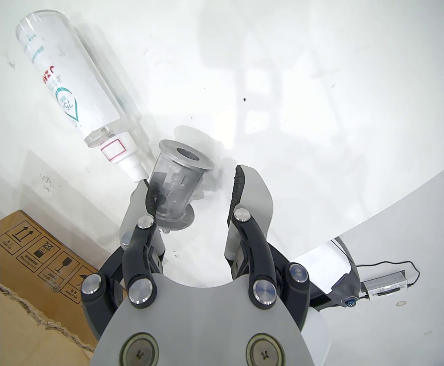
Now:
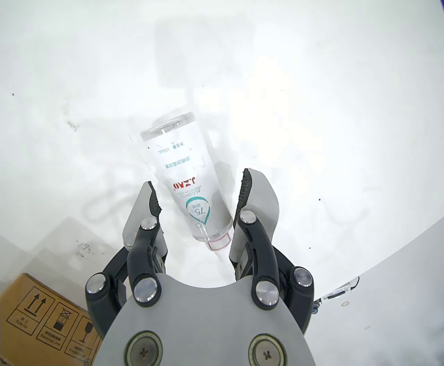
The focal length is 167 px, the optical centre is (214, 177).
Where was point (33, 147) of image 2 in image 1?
out of view
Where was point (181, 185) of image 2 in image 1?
[45, 78]
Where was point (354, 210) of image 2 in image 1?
[303, 114]
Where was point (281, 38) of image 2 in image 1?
out of view
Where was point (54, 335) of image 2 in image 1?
[32, 259]
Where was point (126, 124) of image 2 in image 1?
hidden
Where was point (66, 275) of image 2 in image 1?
[44, 210]
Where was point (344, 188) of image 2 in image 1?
[273, 78]
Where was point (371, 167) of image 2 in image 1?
[308, 39]
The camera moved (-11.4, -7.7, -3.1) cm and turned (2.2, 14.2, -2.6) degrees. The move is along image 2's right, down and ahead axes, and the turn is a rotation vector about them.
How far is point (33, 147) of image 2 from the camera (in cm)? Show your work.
In image 1: out of view, so can't triangulate
Depth: about 13.3 cm
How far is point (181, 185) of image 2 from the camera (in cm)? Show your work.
In image 1: (45, 78)
Lens distortion: too large to triangulate
Depth: about 10.9 cm
